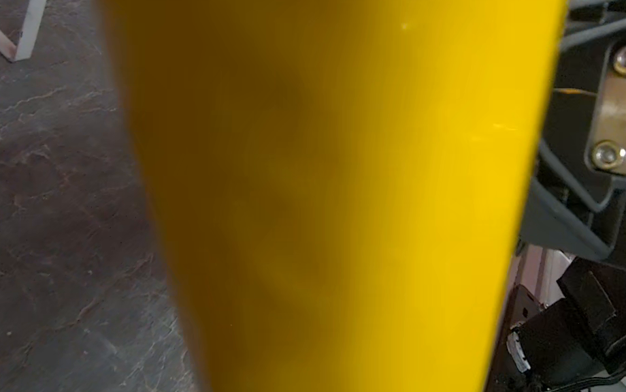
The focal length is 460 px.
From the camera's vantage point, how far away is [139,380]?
0.24m

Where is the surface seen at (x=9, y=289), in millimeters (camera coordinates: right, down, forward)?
(-147, 42, 234)

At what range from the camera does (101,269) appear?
267 mm

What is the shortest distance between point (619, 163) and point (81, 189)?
28.3cm

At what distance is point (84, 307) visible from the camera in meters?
0.25

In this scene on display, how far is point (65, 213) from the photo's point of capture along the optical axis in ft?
0.90

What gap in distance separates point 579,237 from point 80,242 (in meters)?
0.26

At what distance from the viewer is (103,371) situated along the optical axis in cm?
23.6

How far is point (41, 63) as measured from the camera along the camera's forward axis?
1.087ft

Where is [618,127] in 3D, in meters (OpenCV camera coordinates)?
(0.073, -0.015, 0.104)

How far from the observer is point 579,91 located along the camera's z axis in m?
0.10

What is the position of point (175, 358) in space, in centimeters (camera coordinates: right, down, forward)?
(-7.4, 8.2, 26.1)

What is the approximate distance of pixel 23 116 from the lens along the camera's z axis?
297mm

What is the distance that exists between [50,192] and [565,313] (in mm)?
396

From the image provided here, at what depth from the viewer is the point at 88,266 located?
0.26 meters

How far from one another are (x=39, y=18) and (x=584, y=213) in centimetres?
33.1
